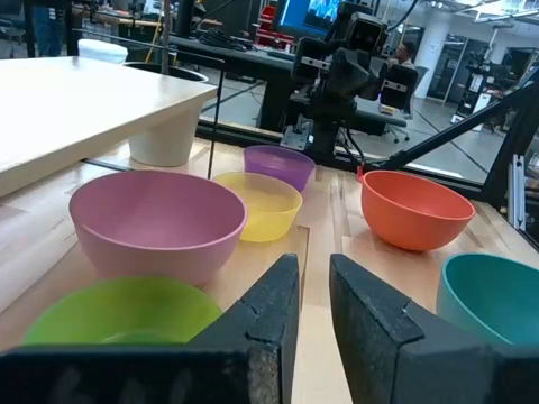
Q1. What advance is still needed to bring the fingertips level with the pink bowl @ (160, 219)?
A: 10 inches
B: 19 inches
A1. A

Q2. My fingers vs the yellow bowl @ (272, 198): how far apart, left to right?
A: 1 inch to the right
B: 1 inch to the left
A2. B

Q3. Where does the pink bowl @ (160, 219) sit laterally compared with the fingertips?
A: 5 inches to the left
B: 5 inches to the right
A3. A

Q4. How far is the orange bowl @ (417, 213) laterally from where the fingertips are?
A: 6 inches to the right
B: 6 inches to the left
A4. A

